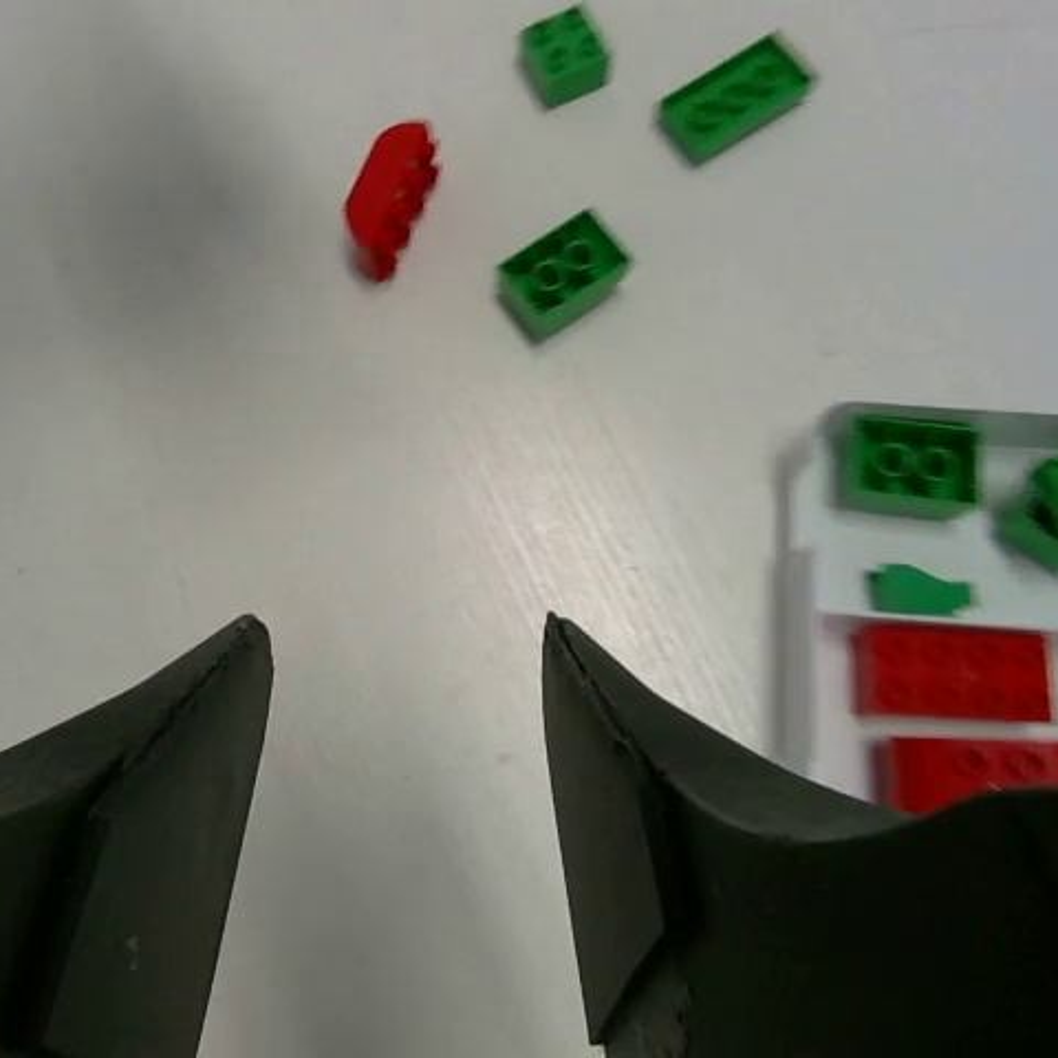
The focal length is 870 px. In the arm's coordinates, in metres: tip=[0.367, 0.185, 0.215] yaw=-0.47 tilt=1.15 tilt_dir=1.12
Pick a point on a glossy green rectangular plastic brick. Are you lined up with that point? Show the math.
Glossy green rectangular plastic brick: pixel (732, 100)
Where the gripper would land if lowered straight down: (450, 713)
Offset right in the image ≈ 0.128 m
Offset up in the image ≈ 0.271 m
Image right, in the arm's axes = (cos(yaw), sin(yaw)) = (cos(-0.47), sin(-0.47)) = (0.892, -0.453)
Image up, in the arm's axes = (-sin(yaw), cos(yaw)) = (0.453, 0.892)
Move = offset right · image right + offset up · image up = 0.128 · (0.892, -0.453) + 0.271 · (0.453, 0.892) = (0.237, 0.184) m
New position = tip + move = (0.367, 0.185) + (0.237, 0.184) = (0.604, 0.369) m
Distance to move = √(0.237² + 0.184²) = 0.300 m
Lined up (within 0.02 m)? 0.300 ≥ 0.02, so no
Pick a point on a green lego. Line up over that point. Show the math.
Green lego: pixel (913, 468)
Where the gripper would land if lowered straight down: (450, 713)
Offset right in the image ≈ 0.180 m
Offset up in the image ≈ 0.091 m
Image right, in the arm's axes = (cos(yaw), sin(yaw)) = (cos(-0.47), sin(-0.47)) = (0.892, -0.453)
Image up, in the arm's axes = (-sin(yaw), cos(yaw)) = (0.453, 0.892)
Move = offset right · image right + offset up · image up = 0.180 · (0.892, -0.453) + 0.091 · (0.453, 0.892) = (0.202, 0.000) m
New position = tip + move = (0.367, 0.185) + (0.202, 0.000) = (0.569, 0.185) m
Distance to move = √(0.202² + 0.000²) = 0.202 m
Lined up already (within 0.02 m)? 0.202 ≥ 0.02, so no
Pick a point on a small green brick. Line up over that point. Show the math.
Small green brick: pixel (565, 56)
Where the gripper would land if lowered straight down: (450, 713)
Offset right in the image ≈ 0.052 m
Offset up in the image ≈ 0.286 m
Image right, in the arm's axes = (cos(yaw), sin(yaw)) = (cos(-0.47), sin(-0.47)) = (0.892, -0.453)
Image up, in the arm's axes = (-sin(yaw), cos(yaw)) = (0.453, 0.892)
Move = offset right · image right + offset up · image up = 0.052 · (0.892, -0.453) + 0.286 · (0.453, 0.892) = (0.176, 0.232) m
New position = tip + move = (0.367, 0.185) + (0.176, 0.232) = (0.543, 0.417) m
Distance to move = √(0.176² + 0.232²) = 0.291 m
Lined up already (within 0.02 m)? 0.291 ≥ 0.02, so no
